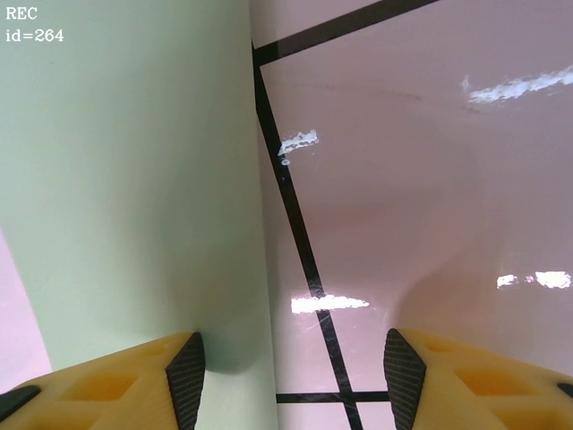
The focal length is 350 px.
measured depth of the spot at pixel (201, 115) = 3.5 inches
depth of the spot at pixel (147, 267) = 4.2 inches
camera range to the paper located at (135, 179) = 3.9 inches
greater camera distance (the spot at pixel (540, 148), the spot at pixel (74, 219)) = the spot at pixel (74, 219)
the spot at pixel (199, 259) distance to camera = 4.0 inches
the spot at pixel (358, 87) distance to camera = 3.2 inches
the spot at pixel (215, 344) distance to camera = 4.3 inches
